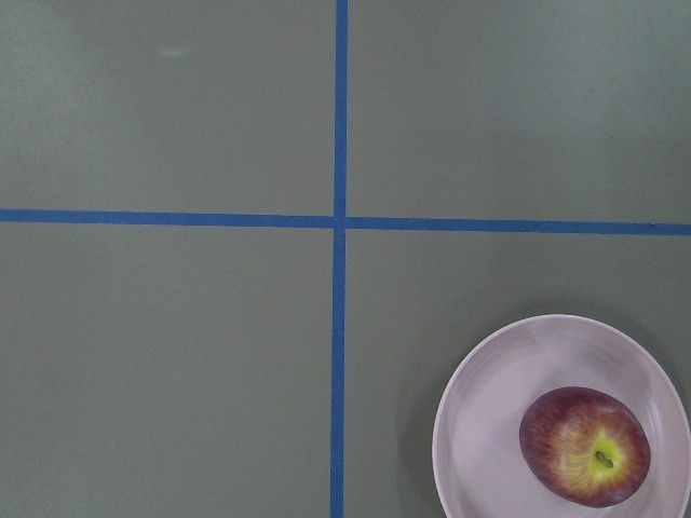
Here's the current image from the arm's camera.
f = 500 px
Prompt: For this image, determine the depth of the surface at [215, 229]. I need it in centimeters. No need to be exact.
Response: 40 centimeters

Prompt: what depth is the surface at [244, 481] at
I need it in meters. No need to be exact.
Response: 0.38 meters

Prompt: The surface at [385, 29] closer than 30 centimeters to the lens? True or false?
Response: False

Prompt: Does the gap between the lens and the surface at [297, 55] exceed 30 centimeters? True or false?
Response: True

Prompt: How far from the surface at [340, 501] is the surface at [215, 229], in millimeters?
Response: 232 millimeters

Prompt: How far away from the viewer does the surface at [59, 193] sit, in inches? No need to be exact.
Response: 16 inches

